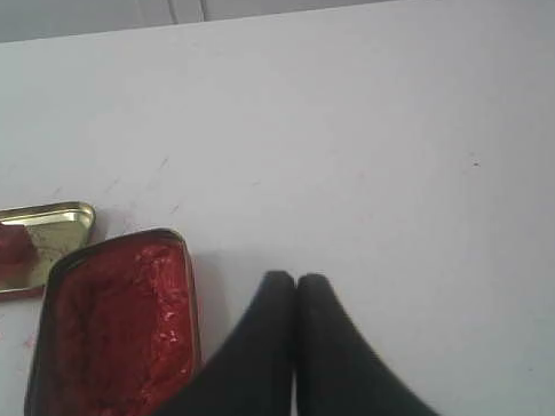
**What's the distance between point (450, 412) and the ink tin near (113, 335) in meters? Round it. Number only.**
0.19

